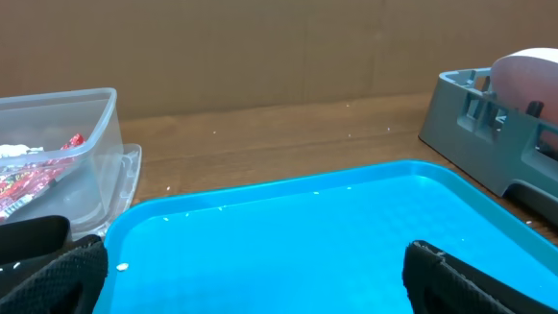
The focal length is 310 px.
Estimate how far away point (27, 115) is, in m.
0.428
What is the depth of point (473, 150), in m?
0.402
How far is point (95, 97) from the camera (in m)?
0.430
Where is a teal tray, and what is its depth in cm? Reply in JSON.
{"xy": [313, 228], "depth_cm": 33.4}
